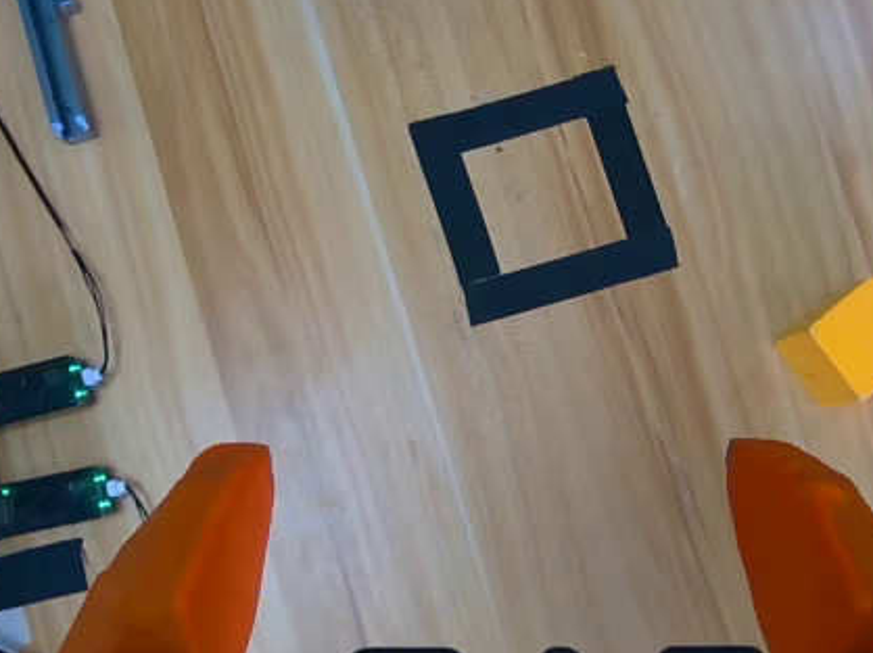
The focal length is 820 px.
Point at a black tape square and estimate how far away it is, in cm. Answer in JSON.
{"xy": [592, 99], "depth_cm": 39.2}
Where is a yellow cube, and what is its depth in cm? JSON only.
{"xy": [861, 343], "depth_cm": 34.6}
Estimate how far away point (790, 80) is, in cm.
39.4
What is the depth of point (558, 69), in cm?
39.3
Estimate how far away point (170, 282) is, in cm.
38.4
